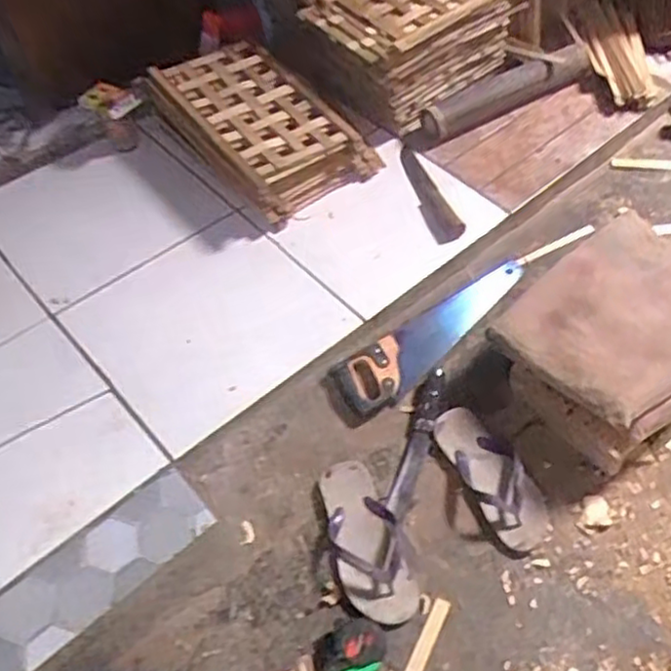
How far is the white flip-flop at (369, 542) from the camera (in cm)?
104.8
